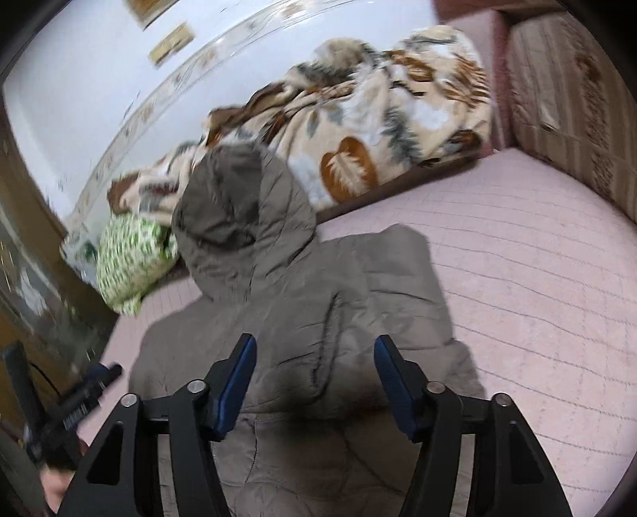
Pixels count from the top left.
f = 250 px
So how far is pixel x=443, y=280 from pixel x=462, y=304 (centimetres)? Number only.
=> 4.2
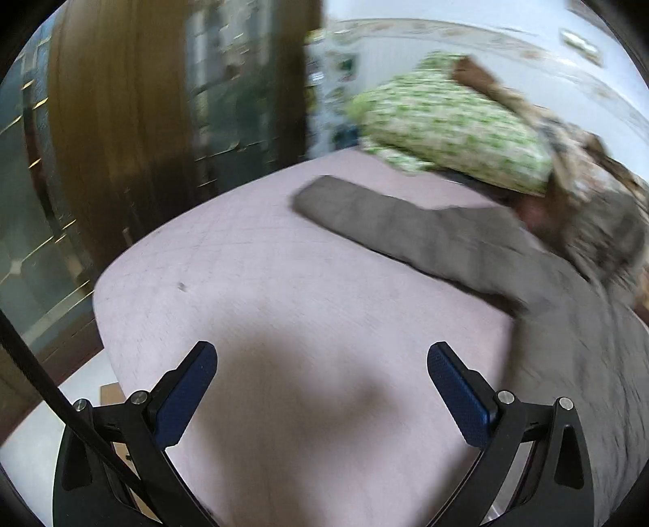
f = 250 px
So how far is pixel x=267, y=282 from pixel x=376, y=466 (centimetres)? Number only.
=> 20.5
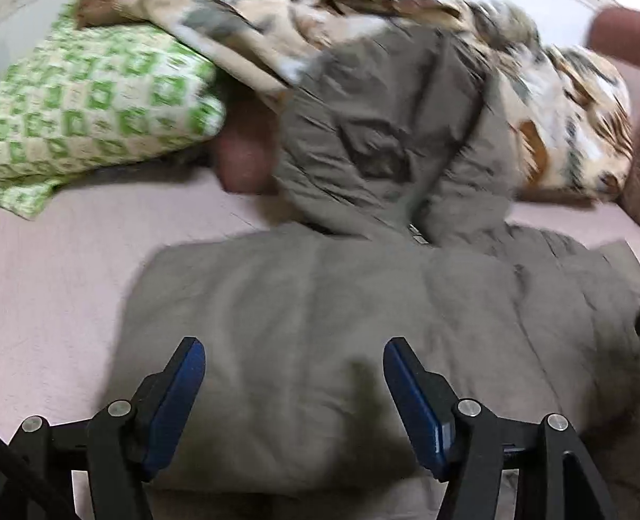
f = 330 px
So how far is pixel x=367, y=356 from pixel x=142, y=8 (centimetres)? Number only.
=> 50.6
